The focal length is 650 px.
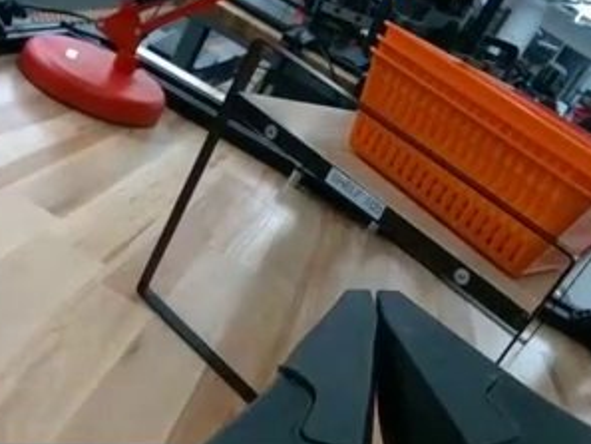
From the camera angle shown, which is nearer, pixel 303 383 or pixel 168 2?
pixel 303 383

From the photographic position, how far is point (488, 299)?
0.304 meters

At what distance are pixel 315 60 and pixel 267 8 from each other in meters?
0.310

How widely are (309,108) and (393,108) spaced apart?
0.218 feet

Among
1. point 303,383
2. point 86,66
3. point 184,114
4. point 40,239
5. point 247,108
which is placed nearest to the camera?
point 303,383

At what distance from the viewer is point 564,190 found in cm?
30.2

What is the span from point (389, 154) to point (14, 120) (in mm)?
342

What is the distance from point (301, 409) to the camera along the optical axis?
0.214 ft

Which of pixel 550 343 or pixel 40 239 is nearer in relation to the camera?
pixel 40 239

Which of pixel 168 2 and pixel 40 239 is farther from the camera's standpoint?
pixel 168 2

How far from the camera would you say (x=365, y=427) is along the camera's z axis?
0.064 meters

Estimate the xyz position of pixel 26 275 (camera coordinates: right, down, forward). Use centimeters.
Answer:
(-15.7, 3.1, 38.4)

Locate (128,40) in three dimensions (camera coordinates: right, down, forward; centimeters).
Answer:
(-17.6, -19.2, 68.5)

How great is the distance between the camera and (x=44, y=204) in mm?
459

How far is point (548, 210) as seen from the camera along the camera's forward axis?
1.012ft

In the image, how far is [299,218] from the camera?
0.676 m

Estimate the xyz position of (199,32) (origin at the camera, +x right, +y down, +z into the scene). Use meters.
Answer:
(-0.284, -0.566, 1.928)

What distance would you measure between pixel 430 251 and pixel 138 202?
0.291m

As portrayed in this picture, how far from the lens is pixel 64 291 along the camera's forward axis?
0.389 m

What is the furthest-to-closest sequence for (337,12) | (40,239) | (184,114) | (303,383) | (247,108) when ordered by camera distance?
(337,12) > (184,114) > (40,239) > (247,108) > (303,383)

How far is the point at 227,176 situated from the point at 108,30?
197 mm

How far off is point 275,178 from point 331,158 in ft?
1.307

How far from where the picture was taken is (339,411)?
0.214 feet
